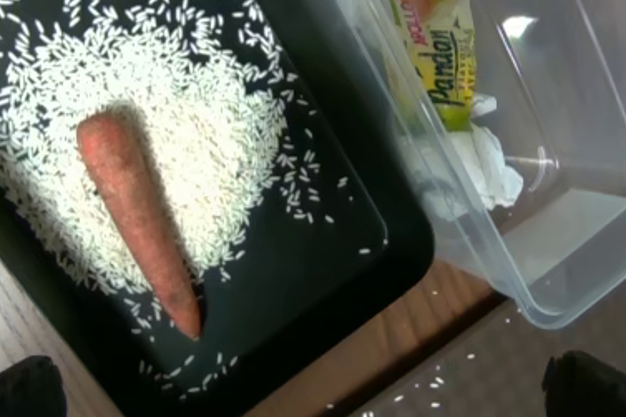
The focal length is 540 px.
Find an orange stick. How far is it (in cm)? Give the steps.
Pixel: (140, 216)
Opposite edges: (97, 116), (180, 330)
Span in pixels = √((180 - 97)² + (330 - 116)²) = 230 px
Actual span ≈ 12.0 cm
Distance = focal length · actual span / span in pixels = 540 · 12.0 / 230 = 28.2 cm
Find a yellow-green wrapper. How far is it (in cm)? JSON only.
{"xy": [440, 27], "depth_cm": 29.0}
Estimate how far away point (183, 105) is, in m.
0.292
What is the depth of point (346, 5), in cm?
24.2
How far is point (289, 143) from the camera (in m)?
0.312
